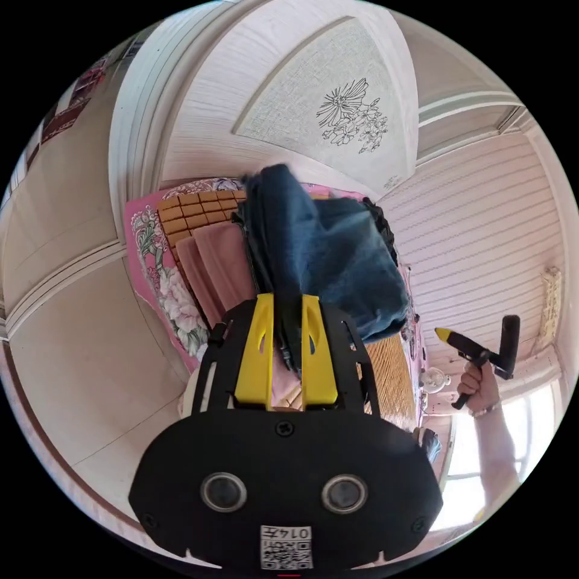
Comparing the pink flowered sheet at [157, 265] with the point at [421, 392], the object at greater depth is the point at [421, 392].
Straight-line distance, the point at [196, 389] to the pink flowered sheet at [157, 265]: 21.5cm.
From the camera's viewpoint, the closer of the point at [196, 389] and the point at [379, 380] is the point at [196, 389].
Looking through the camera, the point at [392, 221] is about 148.0cm away.
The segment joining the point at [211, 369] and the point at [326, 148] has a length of 53.4cm.
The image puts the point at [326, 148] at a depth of 35.3cm.
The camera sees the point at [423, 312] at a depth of 162.5cm.
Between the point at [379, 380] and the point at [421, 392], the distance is 124.7cm.
